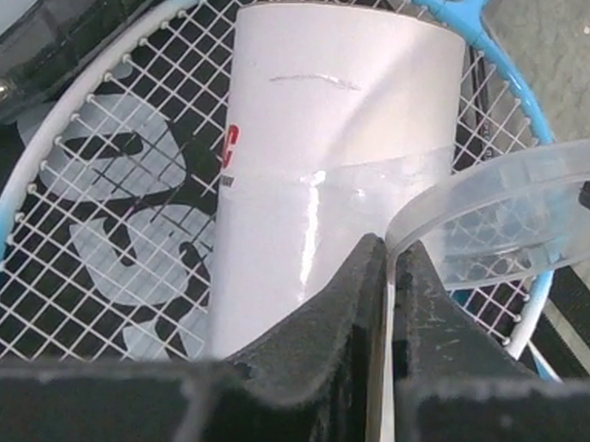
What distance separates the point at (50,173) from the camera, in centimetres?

26.0 cm

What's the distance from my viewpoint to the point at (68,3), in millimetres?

244 mm

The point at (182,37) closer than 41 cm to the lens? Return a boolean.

true

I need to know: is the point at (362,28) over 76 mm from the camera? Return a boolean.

true

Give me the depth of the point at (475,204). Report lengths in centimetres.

12.3 cm

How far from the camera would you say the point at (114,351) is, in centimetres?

26.0 cm

